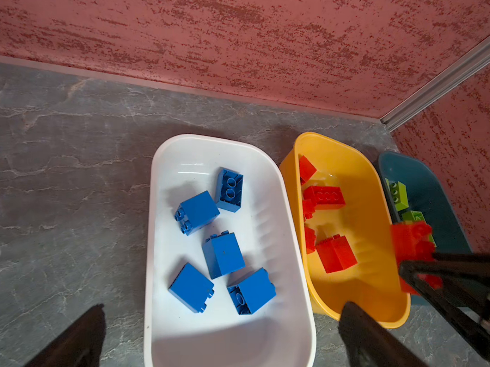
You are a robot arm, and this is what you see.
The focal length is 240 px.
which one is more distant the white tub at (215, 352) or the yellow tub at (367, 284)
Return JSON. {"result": "yellow tub"}
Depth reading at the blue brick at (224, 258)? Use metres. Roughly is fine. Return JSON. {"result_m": 0.26}
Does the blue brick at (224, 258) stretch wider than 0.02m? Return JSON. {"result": true}
